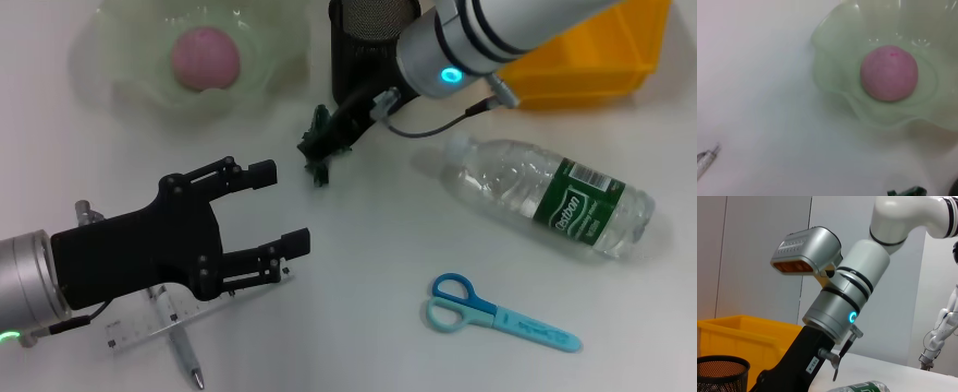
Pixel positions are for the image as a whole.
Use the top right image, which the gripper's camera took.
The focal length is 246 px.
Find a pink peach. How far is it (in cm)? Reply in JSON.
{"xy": [888, 72], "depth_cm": 26.6}
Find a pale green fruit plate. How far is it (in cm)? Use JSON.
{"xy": [827, 61], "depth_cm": 29.2}
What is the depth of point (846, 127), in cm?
28.0
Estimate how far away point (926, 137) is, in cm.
26.7
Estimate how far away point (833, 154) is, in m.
0.262
